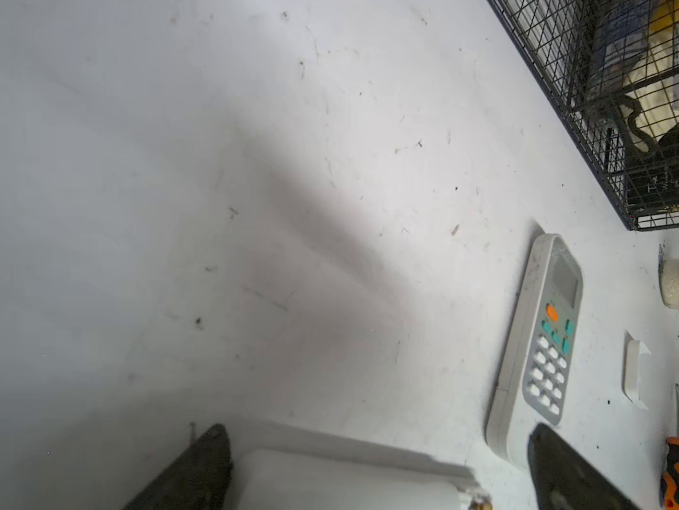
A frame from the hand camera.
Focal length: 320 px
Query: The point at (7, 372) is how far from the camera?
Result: Around 0.081 m.
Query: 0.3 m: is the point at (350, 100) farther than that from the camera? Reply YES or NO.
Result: NO.
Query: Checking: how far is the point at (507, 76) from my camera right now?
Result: Around 0.209 m.
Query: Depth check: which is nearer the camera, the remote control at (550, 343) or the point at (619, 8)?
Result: The remote control at (550, 343).
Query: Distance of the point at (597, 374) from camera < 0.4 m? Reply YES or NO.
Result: YES.
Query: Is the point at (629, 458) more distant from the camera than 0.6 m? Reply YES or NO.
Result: NO.
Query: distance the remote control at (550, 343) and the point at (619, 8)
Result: Around 0.289 m.
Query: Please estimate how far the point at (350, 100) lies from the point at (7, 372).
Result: Around 0.128 m.
